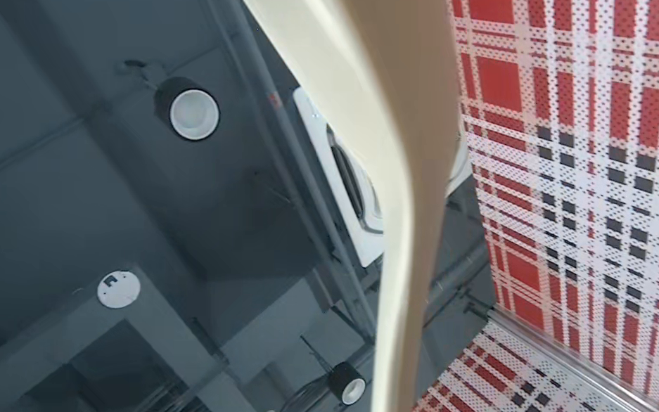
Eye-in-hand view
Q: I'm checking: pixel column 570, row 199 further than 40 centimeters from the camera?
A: yes
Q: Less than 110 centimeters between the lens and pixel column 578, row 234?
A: yes
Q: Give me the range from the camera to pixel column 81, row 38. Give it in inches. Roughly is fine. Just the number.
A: 86
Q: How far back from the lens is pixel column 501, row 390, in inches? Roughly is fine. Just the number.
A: 34
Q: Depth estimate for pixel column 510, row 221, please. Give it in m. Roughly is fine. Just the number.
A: 0.78
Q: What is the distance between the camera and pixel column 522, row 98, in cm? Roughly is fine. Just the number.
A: 61
